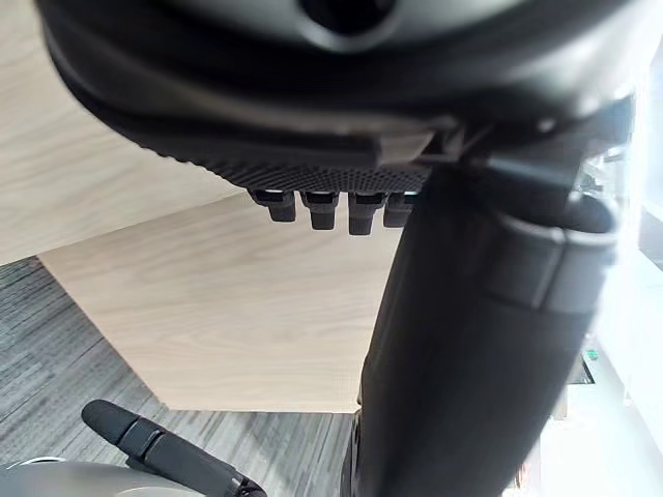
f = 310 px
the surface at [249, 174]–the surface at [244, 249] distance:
34.1 cm
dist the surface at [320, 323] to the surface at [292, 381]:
16.3 cm
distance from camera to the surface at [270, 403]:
60.6 cm
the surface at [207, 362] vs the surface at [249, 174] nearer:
The surface at [249, 174]
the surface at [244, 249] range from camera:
41.8 cm
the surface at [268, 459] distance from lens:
110.7 cm
